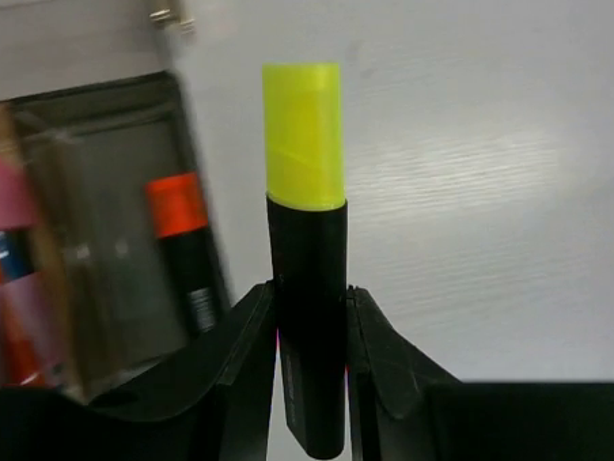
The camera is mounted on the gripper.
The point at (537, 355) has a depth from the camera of 0.354 m.
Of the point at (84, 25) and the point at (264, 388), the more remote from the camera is the point at (84, 25).
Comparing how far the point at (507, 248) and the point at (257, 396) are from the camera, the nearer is the point at (257, 396).
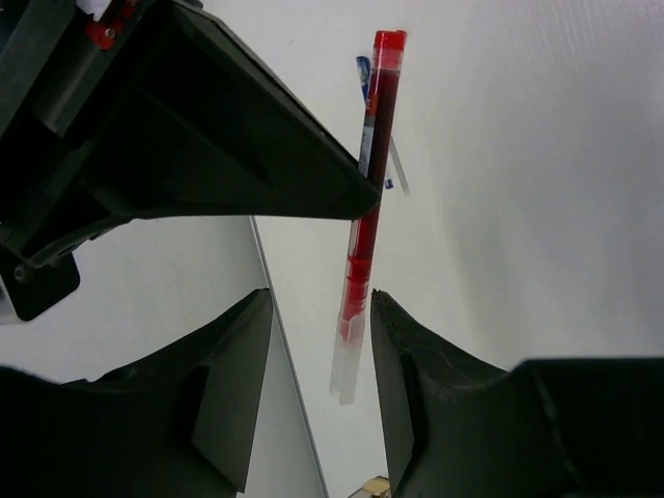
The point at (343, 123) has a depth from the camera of 0.474 m.
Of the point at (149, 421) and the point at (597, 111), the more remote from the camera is the point at (597, 111).
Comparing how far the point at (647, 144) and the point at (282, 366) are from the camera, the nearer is the point at (647, 144).
